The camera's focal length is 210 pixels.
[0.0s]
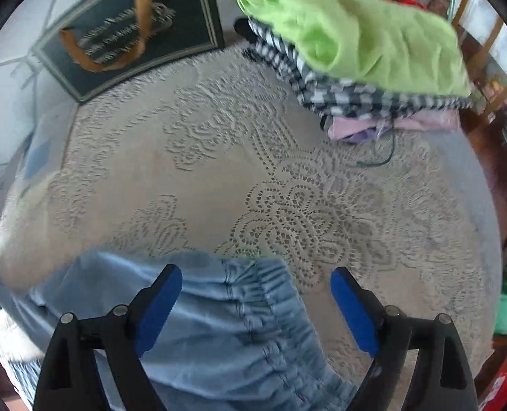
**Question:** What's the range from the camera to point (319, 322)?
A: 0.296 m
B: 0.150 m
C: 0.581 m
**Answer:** B

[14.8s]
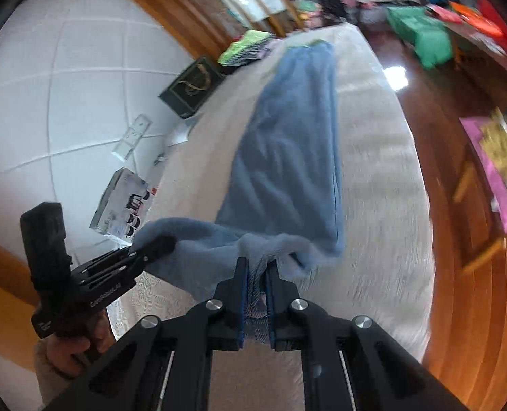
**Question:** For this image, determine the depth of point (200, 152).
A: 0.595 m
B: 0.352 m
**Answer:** A

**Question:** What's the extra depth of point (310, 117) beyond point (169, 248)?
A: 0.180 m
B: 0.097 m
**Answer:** A

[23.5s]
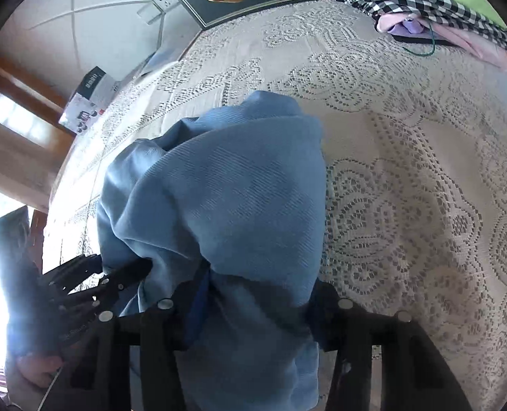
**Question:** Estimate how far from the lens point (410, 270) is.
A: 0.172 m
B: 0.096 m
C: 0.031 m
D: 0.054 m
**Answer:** B

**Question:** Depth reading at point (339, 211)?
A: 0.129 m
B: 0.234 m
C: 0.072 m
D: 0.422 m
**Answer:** A

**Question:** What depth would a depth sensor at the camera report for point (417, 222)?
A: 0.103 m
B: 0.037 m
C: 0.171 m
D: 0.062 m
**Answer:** A

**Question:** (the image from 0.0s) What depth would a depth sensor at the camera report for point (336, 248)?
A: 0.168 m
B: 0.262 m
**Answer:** A

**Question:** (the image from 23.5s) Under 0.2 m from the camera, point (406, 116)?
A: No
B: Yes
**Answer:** B

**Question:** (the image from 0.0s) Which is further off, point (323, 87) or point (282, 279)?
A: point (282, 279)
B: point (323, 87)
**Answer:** A

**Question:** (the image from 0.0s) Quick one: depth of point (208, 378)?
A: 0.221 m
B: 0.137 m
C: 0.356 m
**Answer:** B

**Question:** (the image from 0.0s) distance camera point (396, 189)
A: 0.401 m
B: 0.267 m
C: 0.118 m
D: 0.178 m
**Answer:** D

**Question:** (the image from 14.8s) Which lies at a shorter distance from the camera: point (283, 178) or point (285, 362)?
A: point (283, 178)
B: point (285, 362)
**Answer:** B

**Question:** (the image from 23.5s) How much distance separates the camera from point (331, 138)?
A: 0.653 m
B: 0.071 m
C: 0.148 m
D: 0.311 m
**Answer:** C

